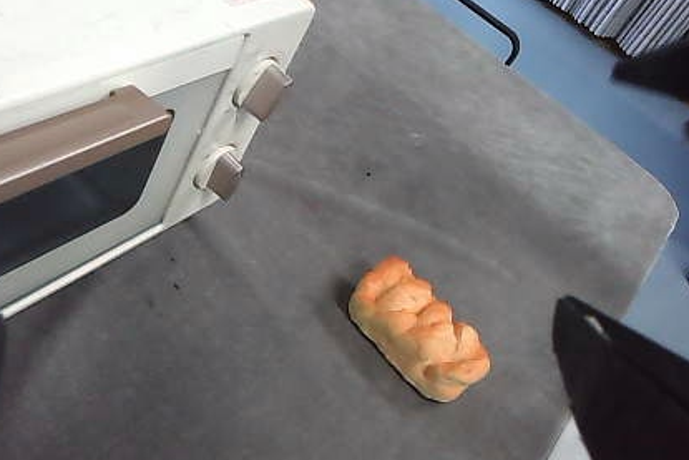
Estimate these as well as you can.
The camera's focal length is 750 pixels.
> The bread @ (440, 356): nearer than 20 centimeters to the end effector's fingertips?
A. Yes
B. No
B. No
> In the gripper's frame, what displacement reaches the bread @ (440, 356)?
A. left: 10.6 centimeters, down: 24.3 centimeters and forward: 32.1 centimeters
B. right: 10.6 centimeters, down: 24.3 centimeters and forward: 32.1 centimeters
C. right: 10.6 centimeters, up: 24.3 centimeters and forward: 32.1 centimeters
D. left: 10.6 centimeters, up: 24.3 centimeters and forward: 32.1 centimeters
B. right: 10.6 centimeters, down: 24.3 centimeters and forward: 32.1 centimeters
